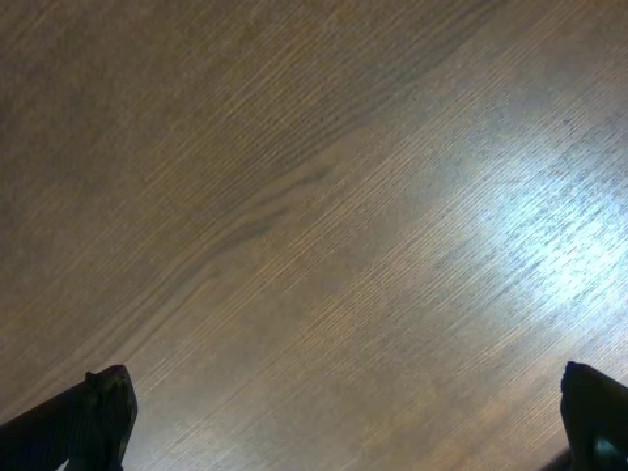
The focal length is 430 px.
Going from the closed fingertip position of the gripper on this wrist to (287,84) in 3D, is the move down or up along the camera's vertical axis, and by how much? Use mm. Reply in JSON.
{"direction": "up", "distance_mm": 126}

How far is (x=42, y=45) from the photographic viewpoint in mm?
246

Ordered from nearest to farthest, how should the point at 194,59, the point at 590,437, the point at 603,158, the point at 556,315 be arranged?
the point at 590,437 < the point at 194,59 < the point at 603,158 < the point at 556,315

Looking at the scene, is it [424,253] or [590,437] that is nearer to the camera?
[590,437]

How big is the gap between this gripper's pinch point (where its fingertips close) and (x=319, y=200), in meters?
0.192

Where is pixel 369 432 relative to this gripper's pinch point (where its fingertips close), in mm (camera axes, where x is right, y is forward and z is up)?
(39, 233, -119)

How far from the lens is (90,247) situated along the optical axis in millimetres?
277

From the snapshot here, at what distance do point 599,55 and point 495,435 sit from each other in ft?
0.958

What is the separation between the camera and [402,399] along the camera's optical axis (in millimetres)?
322

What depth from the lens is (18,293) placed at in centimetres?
28.1

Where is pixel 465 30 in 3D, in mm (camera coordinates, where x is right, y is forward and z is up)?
(94, 256, 127)

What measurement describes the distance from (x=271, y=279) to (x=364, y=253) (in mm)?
65

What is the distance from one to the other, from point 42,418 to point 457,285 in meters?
0.271

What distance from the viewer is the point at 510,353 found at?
0.317m

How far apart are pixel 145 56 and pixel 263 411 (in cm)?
25.0

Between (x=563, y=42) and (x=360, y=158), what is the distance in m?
0.150

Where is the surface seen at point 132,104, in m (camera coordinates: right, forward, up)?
(-0.107, 0.256, 0.078)

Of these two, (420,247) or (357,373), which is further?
(357,373)

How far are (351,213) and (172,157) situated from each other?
0.387 feet

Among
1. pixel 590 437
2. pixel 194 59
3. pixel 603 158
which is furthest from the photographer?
pixel 603 158

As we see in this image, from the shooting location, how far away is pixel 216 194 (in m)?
0.273

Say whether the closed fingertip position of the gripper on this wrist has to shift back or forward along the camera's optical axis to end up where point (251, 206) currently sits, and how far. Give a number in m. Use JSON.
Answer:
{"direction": "forward", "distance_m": 0.181}

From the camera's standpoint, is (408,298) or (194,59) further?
(408,298)

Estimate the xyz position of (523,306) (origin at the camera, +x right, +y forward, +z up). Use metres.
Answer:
(0.157, 0.308, -0.053)

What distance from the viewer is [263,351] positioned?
303mm

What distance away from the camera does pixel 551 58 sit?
26.2 cm

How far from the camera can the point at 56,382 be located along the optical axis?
29.9 cm
